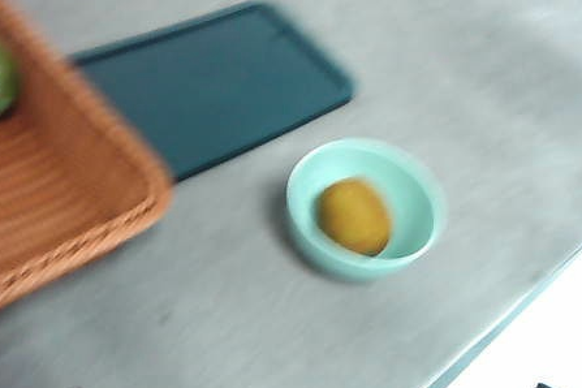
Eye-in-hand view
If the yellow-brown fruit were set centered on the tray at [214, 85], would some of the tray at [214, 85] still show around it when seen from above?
yes
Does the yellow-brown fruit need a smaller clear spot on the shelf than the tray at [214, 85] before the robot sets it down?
yes
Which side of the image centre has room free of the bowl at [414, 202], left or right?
left
